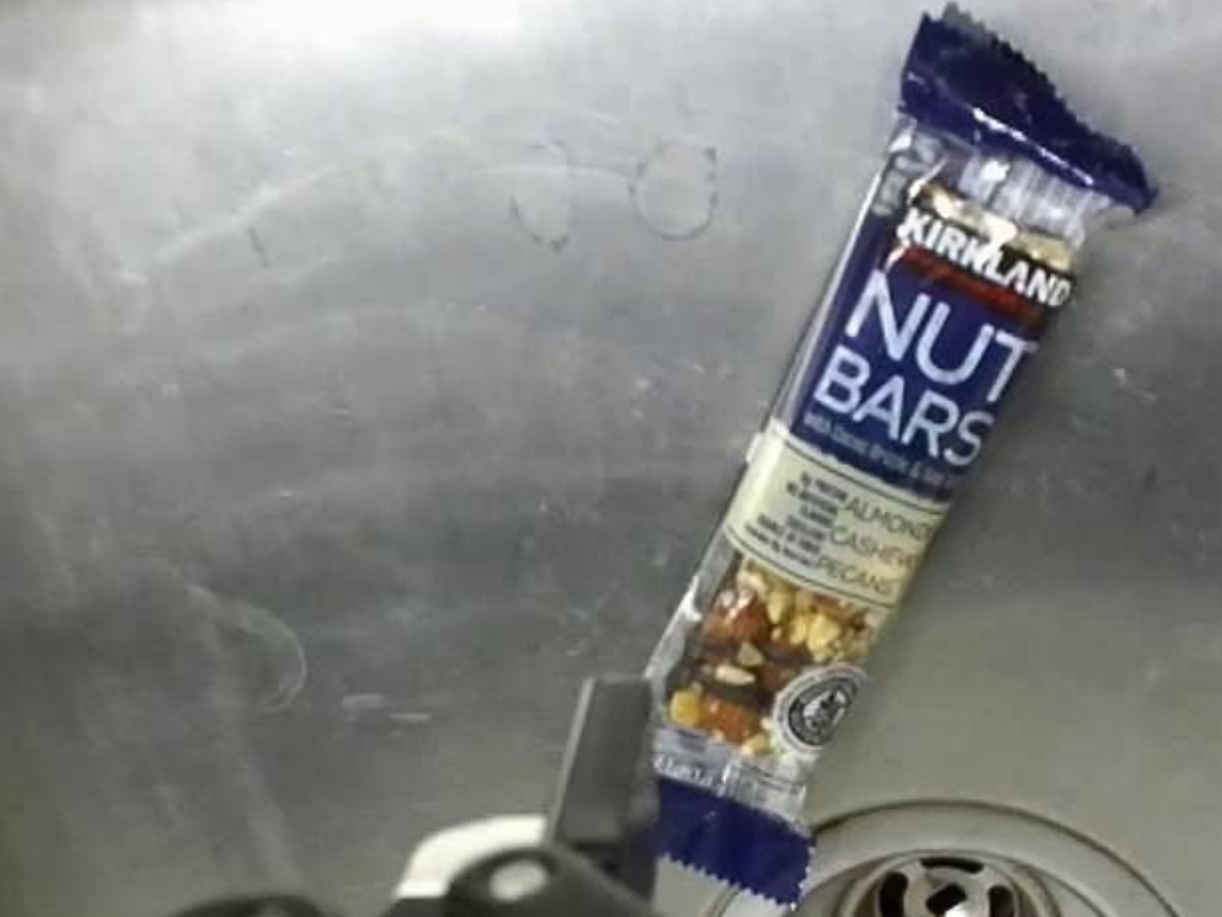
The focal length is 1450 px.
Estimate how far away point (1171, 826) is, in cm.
29.3
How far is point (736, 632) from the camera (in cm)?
26.8
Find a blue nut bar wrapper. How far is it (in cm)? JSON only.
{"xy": [1001, 180], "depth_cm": 23.7}
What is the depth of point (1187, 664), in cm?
28.0
